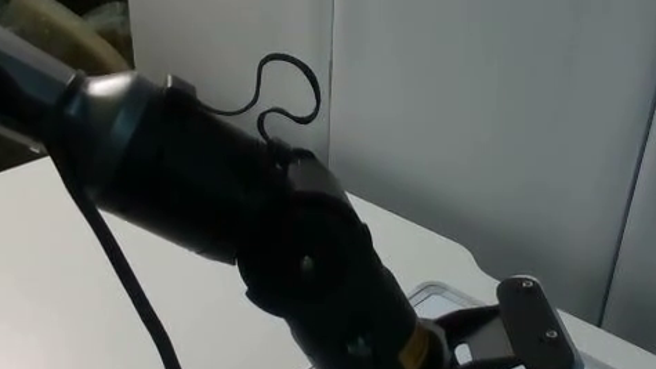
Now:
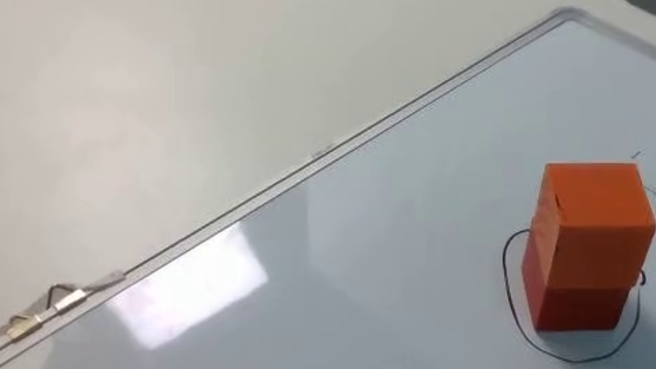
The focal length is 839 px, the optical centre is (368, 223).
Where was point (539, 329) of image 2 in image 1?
out of view
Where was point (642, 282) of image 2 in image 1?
out of view
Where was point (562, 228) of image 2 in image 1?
out of view
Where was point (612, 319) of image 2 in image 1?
out of view
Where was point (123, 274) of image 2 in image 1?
out of view
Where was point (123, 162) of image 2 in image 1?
out of view
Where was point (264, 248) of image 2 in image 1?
out of view
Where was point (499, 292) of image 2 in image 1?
out of view
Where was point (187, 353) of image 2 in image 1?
out of view
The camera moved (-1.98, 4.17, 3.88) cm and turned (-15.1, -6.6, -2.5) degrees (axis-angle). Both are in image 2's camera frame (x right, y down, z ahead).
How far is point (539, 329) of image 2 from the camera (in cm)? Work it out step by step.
Same point in image 1: out of view, so can't triangulate
Estimated depth ≈ 50.7 cm
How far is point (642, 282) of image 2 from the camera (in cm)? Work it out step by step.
Same point in image 1: out of view, so can't triangulate
Estimated depth ≈ 53.6 cm
